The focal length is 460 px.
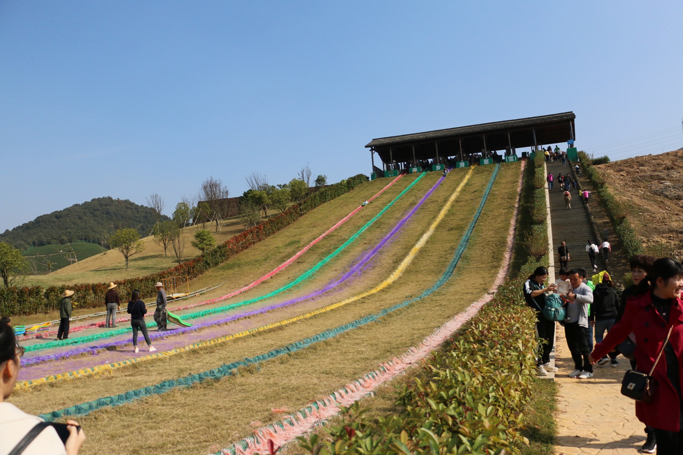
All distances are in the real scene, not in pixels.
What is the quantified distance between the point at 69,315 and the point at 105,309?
8191mm

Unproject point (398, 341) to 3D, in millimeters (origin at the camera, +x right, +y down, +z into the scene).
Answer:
(1270, 2520, 10250)

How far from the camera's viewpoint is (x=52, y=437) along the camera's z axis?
5.86 feet

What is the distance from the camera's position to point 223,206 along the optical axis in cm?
5953

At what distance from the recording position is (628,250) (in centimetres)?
1723

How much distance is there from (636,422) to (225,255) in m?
24.1

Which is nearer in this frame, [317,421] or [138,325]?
[317,421]

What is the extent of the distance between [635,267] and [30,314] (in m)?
22.7

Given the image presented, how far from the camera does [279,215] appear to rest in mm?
33094

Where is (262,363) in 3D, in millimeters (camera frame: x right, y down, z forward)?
(-1561, 2703, 9188)

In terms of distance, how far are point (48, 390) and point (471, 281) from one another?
14622 mm

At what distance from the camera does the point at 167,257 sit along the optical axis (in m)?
42.0

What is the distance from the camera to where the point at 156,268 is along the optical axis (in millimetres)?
37438

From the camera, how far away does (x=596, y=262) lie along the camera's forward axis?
718 inches

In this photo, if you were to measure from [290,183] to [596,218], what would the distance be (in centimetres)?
3798

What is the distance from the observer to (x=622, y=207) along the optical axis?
22.1m

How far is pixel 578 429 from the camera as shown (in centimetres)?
533

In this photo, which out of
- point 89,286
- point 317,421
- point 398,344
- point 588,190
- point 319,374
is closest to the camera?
point 317,421

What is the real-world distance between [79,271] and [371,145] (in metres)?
29.8

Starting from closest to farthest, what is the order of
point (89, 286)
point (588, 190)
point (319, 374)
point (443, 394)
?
point (443, 394), point (319, 374), point (89, 286), point (588, 190)

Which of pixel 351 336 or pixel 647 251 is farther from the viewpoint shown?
pixel 647 251

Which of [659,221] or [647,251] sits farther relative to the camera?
[659,221]

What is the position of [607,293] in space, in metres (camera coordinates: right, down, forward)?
(4.72, 1.16, 8.21)
